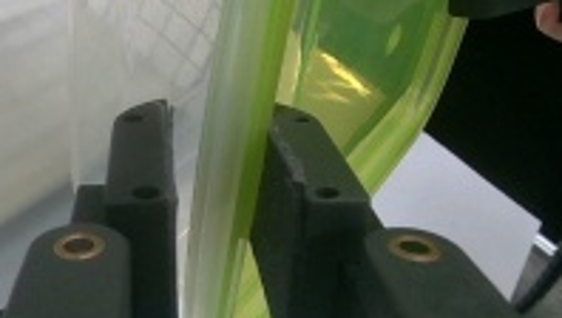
Please tell me whether pixel x=248, y=123 or pixel x=46, y=4 is farther from the camera. Answer in a sentence.
=> The more distant is pixel x=46, y=4.
Does the gap between the lens and pixel x=404, y=313 exceed 3.4 centimeters? True or false?
=> True
Length of the straight line joining pixel x=248, y=123 and pixel x=46, y=4? Tell me briefly.
=> Estimated: 41.2 centimeters.
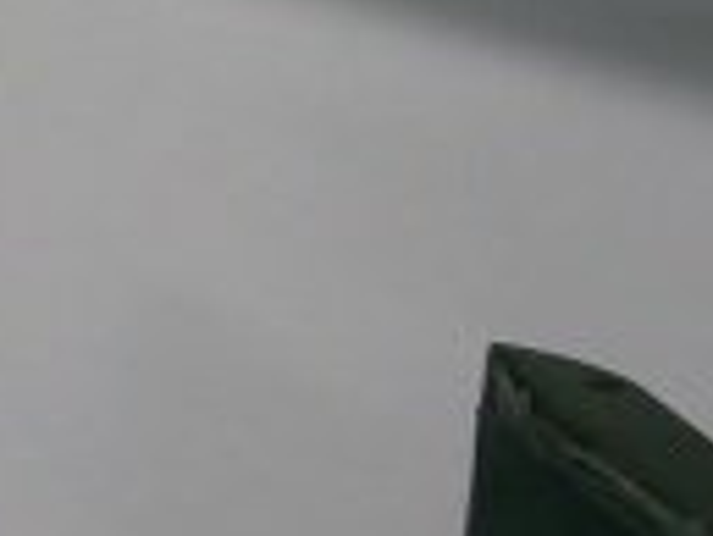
Please tell me whether pixel x=196, y=461 or pixel x=660, y=533 is farther from the camera. Answer in a sentence.
=> The more distant is pixel x=196, y=461.
Does the gap between the lens and pixel x=185, y=295 exceed 15 centimeters? True or false?
=> True
Length of the straight line joining pixel x=417, y=483 and pixel x=638, y=273? Tell me briefly.
=> Estimated: 4.4 centimeters.
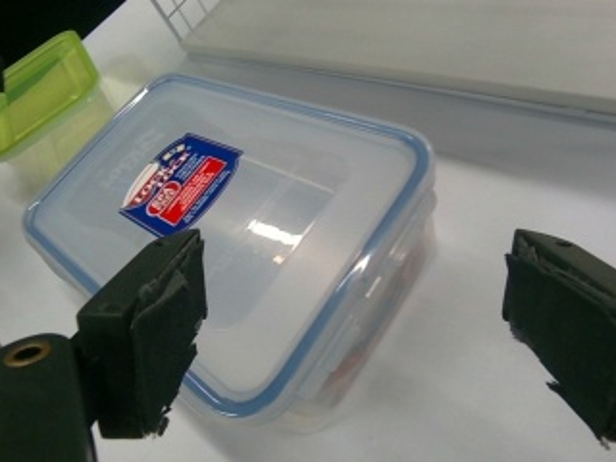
Please tell me whether pixel x=128, y=420 or pixel x=224, y=203 is farther from the camera. Answer in a sentence.
=> The more distant is pixel x=224, y=203.
Does the gap between the lens and pixel x=193, y=251 exceed 7 centimeters? True or false?
=> True
Length of the straight line joining pixel x=128, y=420 and pixel x=193, y=251? Tell me briefly.
=> Estimated: 3.4 centimeters.
